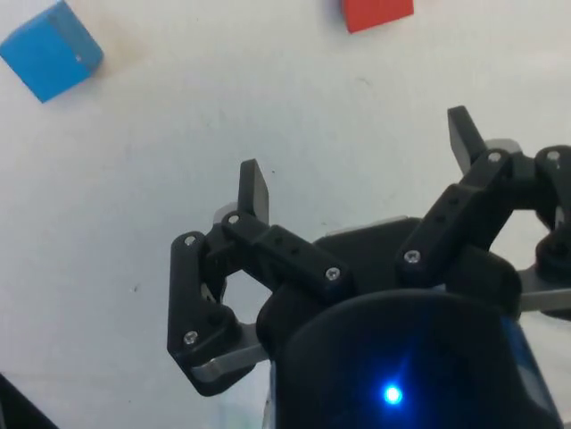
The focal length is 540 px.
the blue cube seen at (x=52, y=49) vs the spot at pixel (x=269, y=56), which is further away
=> the spot at pixel (x=269, y=56)
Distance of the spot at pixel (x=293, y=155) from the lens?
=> 52.6 centimetres
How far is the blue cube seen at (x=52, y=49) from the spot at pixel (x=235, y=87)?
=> 15.0 centimetres
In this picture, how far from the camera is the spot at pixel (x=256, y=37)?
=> 45.7 centimetres
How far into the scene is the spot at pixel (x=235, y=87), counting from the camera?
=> 48.2 centimetres
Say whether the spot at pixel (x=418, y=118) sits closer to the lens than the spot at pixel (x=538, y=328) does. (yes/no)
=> yes
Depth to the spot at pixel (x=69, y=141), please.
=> 50.5 centimetres
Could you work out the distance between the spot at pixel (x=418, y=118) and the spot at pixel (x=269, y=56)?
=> 15.2 centimetres
